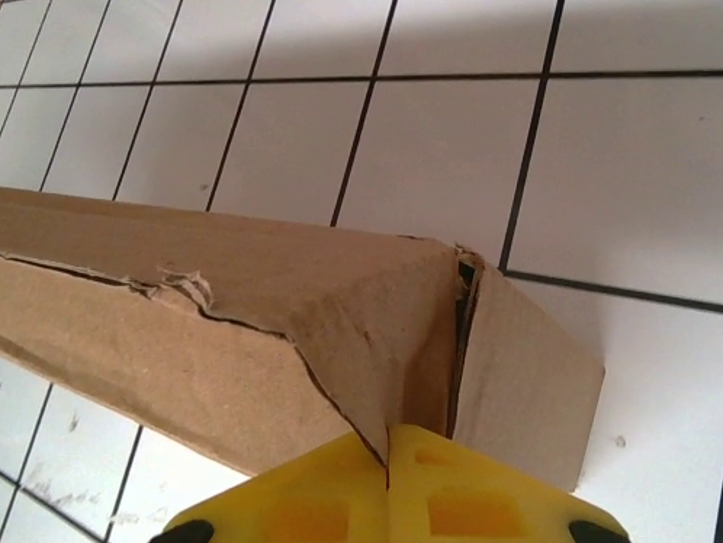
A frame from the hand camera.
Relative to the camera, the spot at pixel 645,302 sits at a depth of 0.230 m.
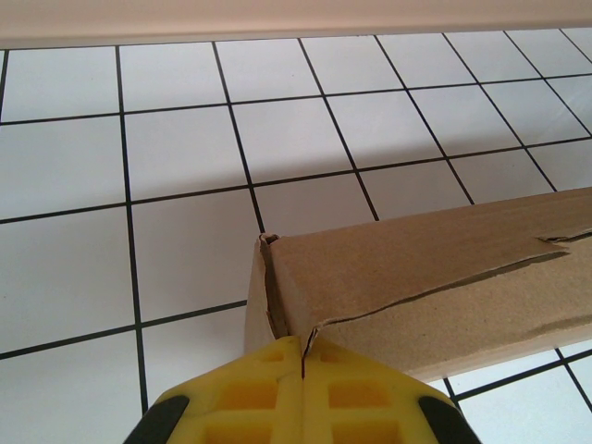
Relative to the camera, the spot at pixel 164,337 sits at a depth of 0.246 m.
